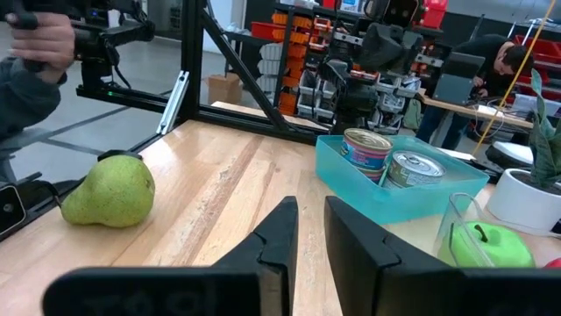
<question>If the photo were rotated 90 degrees counterclockwise, would the green apple appear below or above the pear?</question>
<answer>Above.</answer>
<question>Would pushing the green apple to the right, as seen from the camera, move it toward the pear?</question>
<answer>No.</answer>
